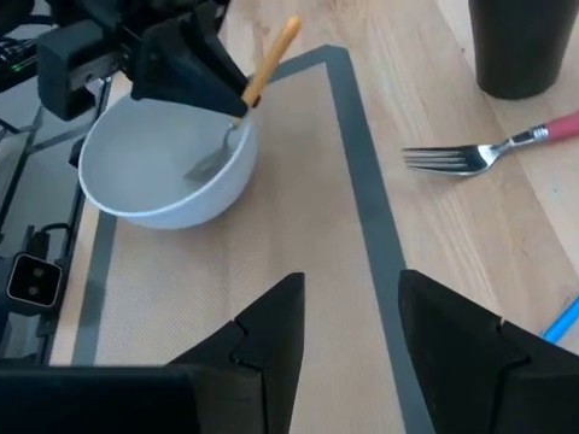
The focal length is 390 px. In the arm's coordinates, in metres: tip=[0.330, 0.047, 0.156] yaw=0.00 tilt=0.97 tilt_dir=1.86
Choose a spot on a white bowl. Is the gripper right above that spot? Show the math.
White bowl: pixel (167, 169)
Where the gripper would land: (433, 380)
Offset right in the picture ≈ -0.219 m
Offset up in the picture ≈ 0.201 m
Picture right, in the arm's axes = (cos(yaw), sin(yaw)) = (cos(0.00), sin(0.00)) = (1.000, 0.000)
Picture up, in the arm's axes = (-sin(yaw), cos(yaw)) = (0.000, 1.000)
Move = offset right × picture right + offset up × picture up = -0.219 × (1.000, 0.000) + 0.201 × (0.000, 1.000) = (-0.219, 0.201) m
New position = tip + move = (0.330, 0.047) + (-0.219, 0.201) = (0.111, 0.248) m
Length of the move = √((-0.219)² + 0.201²) = 0.297 m
Lined up (within 0.02 m)? 0.297 ≥ 0.02, so no
